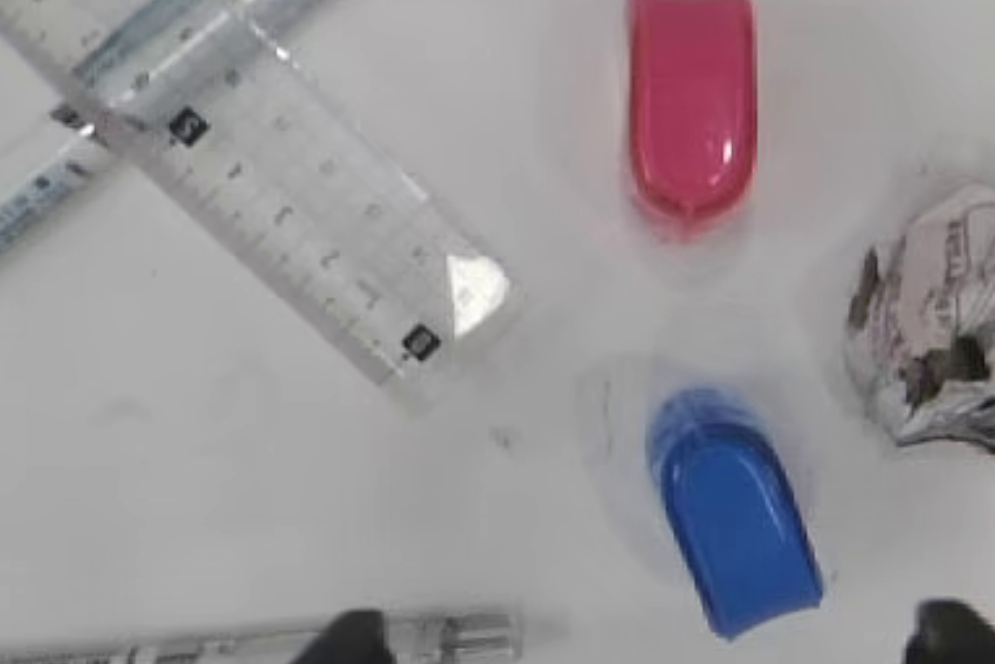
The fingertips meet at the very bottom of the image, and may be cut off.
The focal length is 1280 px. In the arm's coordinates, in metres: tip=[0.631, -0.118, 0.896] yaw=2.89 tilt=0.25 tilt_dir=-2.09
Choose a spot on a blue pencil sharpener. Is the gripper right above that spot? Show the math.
Blue pencil sharpener: at (732, 513)
Going straight down, the gripper lands at: (594, 410)
Gap right in the image ≈ 0.018 m
Gap up in the image ≈ -0.008 m
Image right, in the arm's axes = (cos(yaw), sin(yaw)) = (cos(2.89), sin(2.89)) = (-0.969, 0.249)
Image up, in the arm's axes = (-sin(yaw), cos(yaw)) = (-0.249, -0.969)
Move = gap right × image right + gap up × image up = 0.018 × (-0.969, 0.249) + (-0.008) × (-0.249, -0.969) = (-0.015, 0.012) m
Goal = tip + move = (0.631, -0.118) + (-0.015, 0.012) = (0.616, -0.106) m
Length of the move = √((-0.015)² + 0.012²) = 0.019 m
Lined up (within 0.02 m)? 0.019 < 0.02, so yes
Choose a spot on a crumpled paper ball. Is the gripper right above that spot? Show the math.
Crumpled paper ball: at (980, 312)
Going straight down, the gripper lands at: (594, 410)
Gap right in the image ≈ 0.057 m
Gap up in the image ≈ 0.021 m
Image right, in the arm's axes = (cos(yaw), sin(yaw)) = (cos(2.89), sin(2.89)) = (-0.969, 0.249)
Image up, in the arm's axes = (-sin(yaw), cos(yaw)) = (-0.249, -0.969)
Move = gap right × image right + gap up × image up = 0.057 × (-0.969, 0.249) + 0.021 × (-0.249, -0.969) = (-0.060, -0.006) m
Goal = tip + move = (0.631, -0.118) + (-0.060, -0.006) = (0.571, -0.124) m
Length of the move = √((-0.060)² + (-0.006)²) = 0.060 m
Lined up (within 0.02 m)? 0.060 ≥ 0.02, so no
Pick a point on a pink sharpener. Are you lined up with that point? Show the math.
Pink sharpener: at (688, 100)
Going straight down, the gripper lands at: (594, 410)
Gap right in the image ≈ 0.012 m
Gap up in the image ≈ 0.053 m
Image right, in the arm's axes = (cos(yaw), sin(yaw)) = (cos(2.89), sin(2.89)) = (-0.969, 0.249)
Image up, in the arm's axes = (-sin(yaw), cos(yaw)) = (-0.249, -0.969)
Move = gap right × image right + gap up × image up = 0.012 × (-0.969, 0.249) + 0.053 × (-0.249, -0.969) = (-0.025, -0.048) m
Goal = tip + move = (0.631, -0.118) + (-0.025, -0.048) = (0.606, -0.166) m
Length of the move = √((-0.025)² + (-0.048)²) = 0.054 m
Lined up (within 0.02 m)? 0.054 ≥ 0.02, so no
